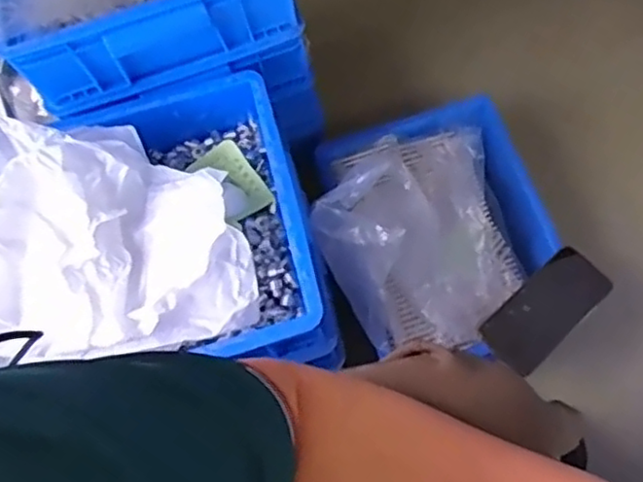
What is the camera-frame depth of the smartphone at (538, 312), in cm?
77.3
